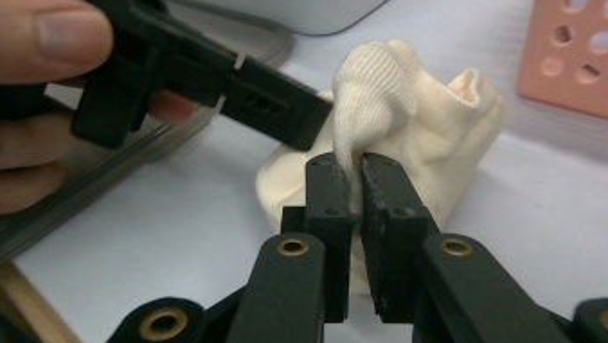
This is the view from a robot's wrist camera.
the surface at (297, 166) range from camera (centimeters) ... 15
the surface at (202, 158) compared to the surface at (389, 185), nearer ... surface at (389, 185)
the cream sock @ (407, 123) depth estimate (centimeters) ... 11
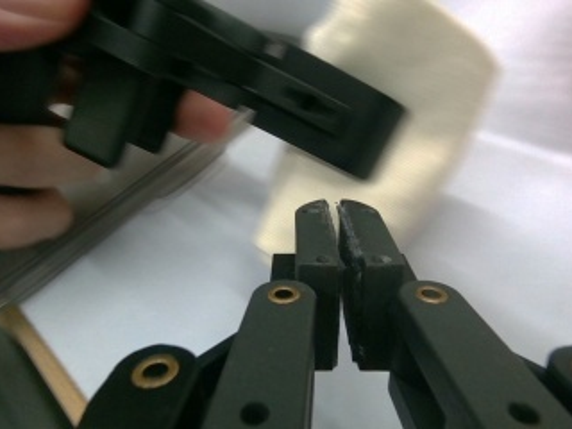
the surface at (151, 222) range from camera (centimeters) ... 17
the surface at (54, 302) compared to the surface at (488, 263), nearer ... surface at (488, 263)
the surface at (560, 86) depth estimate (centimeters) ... 18
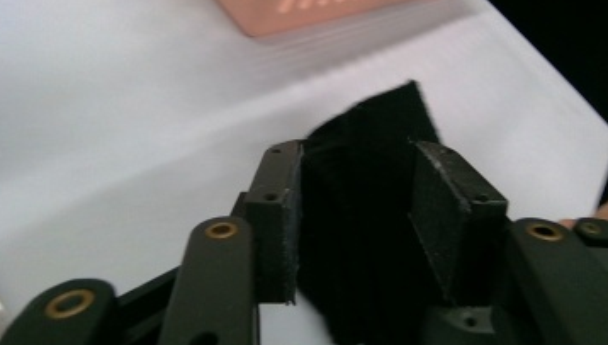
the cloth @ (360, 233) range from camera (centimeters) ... 12
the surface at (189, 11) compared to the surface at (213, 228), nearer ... surface at (213, 228)
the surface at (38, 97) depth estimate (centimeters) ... 13
